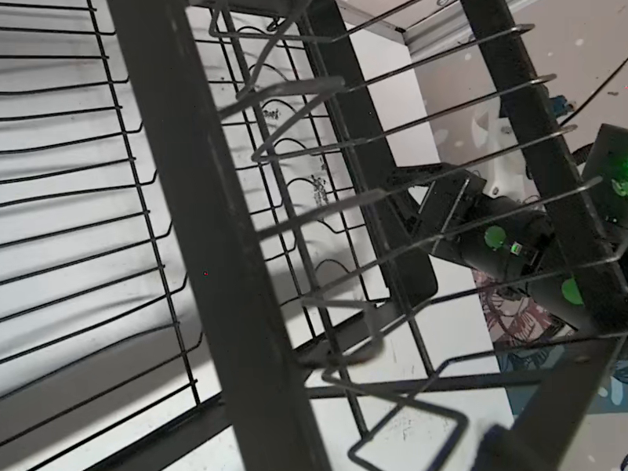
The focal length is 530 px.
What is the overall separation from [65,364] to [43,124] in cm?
14.1

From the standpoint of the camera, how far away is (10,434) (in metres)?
0.27

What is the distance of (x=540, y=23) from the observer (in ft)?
2.46

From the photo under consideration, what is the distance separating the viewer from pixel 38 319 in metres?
0.29

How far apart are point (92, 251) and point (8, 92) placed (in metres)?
0.11

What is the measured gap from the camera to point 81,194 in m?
0.33

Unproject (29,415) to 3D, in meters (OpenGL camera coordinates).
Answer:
(-0.157, -0.092, -0.282)

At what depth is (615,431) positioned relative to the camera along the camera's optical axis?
74.2cm

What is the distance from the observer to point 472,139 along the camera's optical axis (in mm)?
815

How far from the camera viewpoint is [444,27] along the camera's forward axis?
0.81 m

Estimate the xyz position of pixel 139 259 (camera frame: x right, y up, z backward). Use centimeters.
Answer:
(-12.0, -1.5, -35.0)

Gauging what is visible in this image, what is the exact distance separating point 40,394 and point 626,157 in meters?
0.37

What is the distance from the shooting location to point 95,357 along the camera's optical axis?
0.32 meters

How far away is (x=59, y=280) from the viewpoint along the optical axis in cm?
30.7

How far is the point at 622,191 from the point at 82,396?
34.2cm

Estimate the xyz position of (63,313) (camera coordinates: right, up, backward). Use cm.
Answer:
(-15.2, -4.4, -30.6)
